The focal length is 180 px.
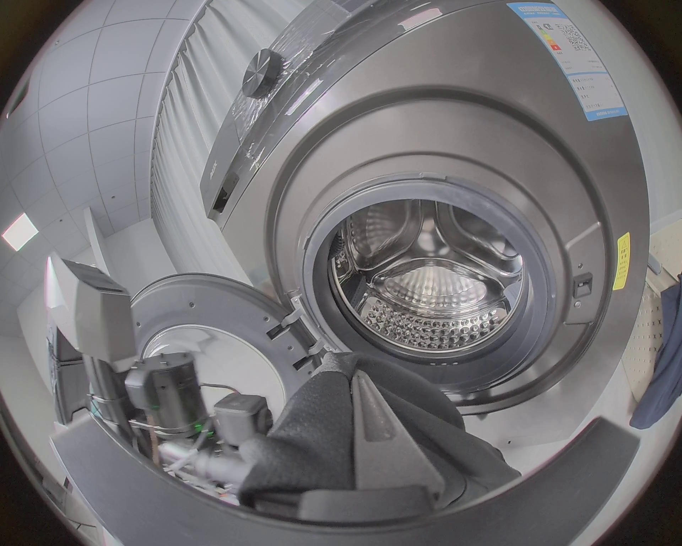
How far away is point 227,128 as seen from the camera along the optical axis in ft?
0.64

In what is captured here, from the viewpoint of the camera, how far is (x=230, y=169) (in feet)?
0.72

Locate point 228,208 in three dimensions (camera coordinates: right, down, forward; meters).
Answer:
(-0.194, -0.112, 0.280)

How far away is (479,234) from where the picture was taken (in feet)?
1.17

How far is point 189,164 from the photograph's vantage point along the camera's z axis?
1127mm

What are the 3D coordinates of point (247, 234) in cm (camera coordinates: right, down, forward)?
(-15.8, -6.4, 28.8)

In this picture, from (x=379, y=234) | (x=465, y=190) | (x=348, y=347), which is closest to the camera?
(x=465, y=190)

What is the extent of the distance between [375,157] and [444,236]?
33.1 cm

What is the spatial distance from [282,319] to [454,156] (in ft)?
1.03

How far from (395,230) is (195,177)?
1.65 meters

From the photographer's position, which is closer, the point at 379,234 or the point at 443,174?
the point at 443,174

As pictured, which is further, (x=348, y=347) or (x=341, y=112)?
(x=348, y=347)

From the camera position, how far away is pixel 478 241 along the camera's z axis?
0.36 m

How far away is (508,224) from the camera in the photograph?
11.1cm

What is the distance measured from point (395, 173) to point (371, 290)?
479 mm

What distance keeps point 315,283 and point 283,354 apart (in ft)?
0.47

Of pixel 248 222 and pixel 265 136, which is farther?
pixel 248 222

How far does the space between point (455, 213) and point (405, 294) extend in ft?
0.91

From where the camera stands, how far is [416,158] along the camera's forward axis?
0.13 m

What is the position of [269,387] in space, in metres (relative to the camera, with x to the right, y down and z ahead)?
(-0.132, 0.213, 0.295)

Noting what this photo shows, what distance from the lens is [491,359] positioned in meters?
0.20

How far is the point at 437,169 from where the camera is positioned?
0.13 m

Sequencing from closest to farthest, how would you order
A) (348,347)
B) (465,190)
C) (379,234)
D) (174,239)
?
1. (465,190)
2. (348,347)
3. (379,234)
4. (174,239)
